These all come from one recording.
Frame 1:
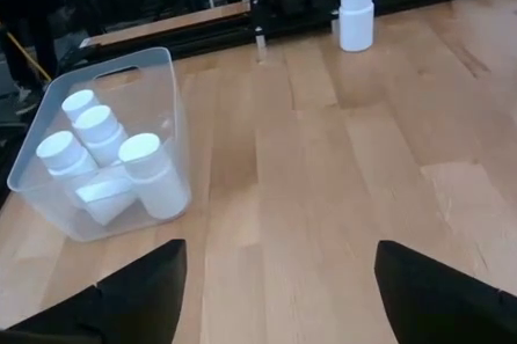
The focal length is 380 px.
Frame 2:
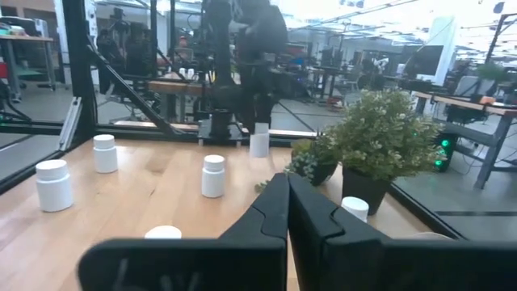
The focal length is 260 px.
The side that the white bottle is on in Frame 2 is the left.
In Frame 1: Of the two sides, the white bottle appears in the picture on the right.
